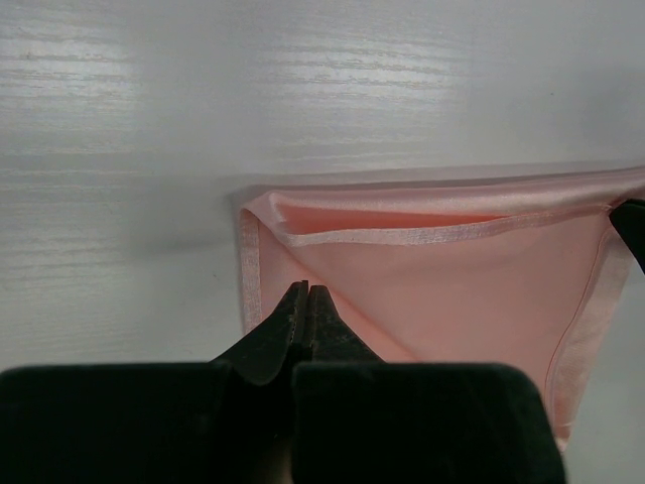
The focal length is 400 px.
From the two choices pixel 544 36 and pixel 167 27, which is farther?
pixel 544 36

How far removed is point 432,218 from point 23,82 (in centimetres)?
16.8

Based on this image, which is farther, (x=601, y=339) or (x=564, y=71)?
(x=601, y=339)

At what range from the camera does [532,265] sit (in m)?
0.233

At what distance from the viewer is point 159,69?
13.7 cm

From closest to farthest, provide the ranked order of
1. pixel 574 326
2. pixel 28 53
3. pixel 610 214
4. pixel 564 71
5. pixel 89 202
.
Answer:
pixel 28 53 → pixel 89 202 → pixel 564 71 → pixel 610 214 → pixel 574 326

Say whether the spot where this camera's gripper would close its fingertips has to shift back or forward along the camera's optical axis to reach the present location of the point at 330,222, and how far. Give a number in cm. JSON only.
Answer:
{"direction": "forward", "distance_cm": 2.8}

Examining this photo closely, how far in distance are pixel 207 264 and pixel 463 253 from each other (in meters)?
0.131

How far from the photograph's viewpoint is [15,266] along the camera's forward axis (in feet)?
0.481

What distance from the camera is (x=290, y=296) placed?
0.126 metres

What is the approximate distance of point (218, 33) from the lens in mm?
138

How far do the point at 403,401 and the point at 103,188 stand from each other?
0.149 metres

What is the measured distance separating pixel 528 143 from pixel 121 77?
18.6 centimetres

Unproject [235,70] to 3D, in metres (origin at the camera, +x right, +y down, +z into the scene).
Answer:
(-0.033, -0.065, 0.144)

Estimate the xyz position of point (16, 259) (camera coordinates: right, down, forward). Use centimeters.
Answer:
(-11.6, 0.4, 14.6)

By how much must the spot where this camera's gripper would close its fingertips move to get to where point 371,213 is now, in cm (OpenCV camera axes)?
(2.7, -3.2, 3.0)

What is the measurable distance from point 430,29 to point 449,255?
0.107 meters

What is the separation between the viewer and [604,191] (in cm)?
22.1

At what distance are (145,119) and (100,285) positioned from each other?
0.229ft

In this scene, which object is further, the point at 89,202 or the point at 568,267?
the point at 568,267

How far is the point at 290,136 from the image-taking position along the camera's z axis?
161 millimetres

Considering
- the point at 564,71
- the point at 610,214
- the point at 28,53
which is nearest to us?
the point at 28,53

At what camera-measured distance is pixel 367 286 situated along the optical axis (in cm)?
20.2

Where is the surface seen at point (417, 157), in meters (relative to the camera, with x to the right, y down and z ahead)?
(0.043, -0.042, 0.183)

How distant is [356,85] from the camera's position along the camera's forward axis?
6.34 inches

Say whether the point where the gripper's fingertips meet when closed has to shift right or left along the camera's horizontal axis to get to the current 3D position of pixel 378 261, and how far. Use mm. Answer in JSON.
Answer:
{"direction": "right", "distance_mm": 32}

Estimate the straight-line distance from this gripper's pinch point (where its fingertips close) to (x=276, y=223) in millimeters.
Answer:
35
